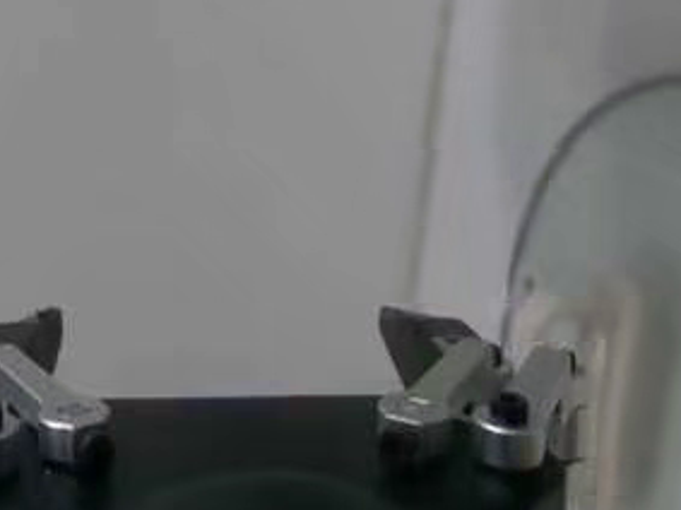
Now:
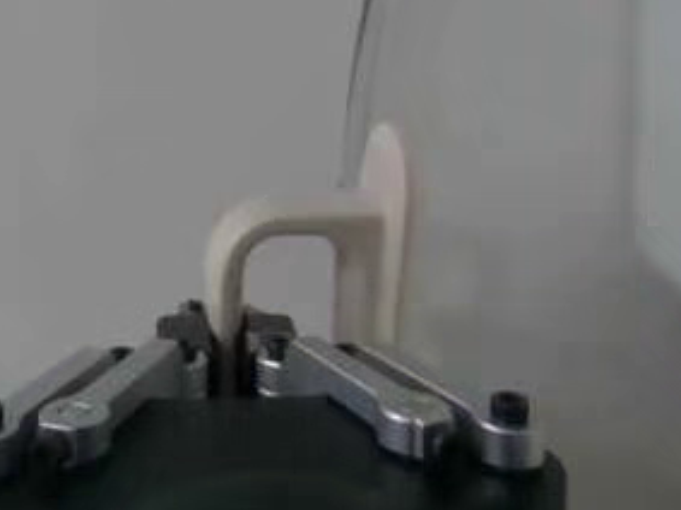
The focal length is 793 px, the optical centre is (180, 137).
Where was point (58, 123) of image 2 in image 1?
out of view
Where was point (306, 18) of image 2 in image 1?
[174, 203]
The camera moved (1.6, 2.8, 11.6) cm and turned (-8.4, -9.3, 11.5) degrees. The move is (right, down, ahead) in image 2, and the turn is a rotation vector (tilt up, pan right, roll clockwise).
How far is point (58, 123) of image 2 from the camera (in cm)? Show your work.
In image 1: out of view, so can't triangulate
Depth ≈ 55.1 cm
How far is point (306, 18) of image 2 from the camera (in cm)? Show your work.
In image 1: (174, 203)
Lens distortion: small
With the camera's turn undone = (174, 203) rotated by (8.4, 9.3, -11.5) degrees = (305, 74)
Parallax in y = 74 - 18 = 56 px
Pixels from centre = 74 - 137 = -63 px
Depth = (focal length × move down - pixels from centre × move ahead) / parallax = (793 × 2.8 - (-63) × 11.6) / 56 = (2220.4 - (-730.8)) / 56 = 2951.2 / 56 = 52.7 cm
